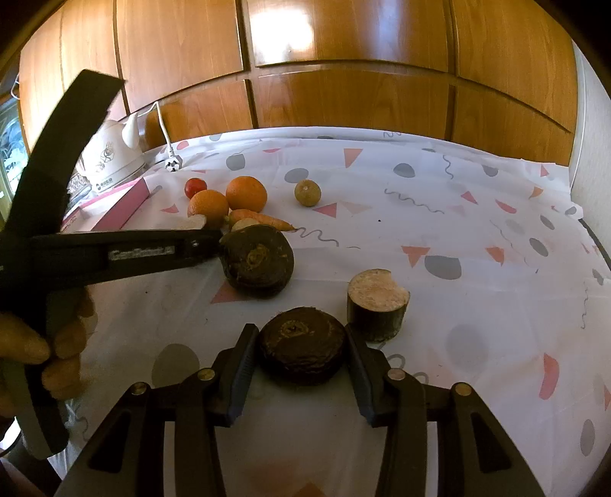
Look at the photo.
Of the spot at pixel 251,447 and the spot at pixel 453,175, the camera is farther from the spot at pixel 453,175.
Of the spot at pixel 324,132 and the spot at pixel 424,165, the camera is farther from the spot at pixel 324,132.
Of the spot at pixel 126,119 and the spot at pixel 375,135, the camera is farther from the spot at pixel 126,119.
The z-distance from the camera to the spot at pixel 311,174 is 27.0 centimetres.
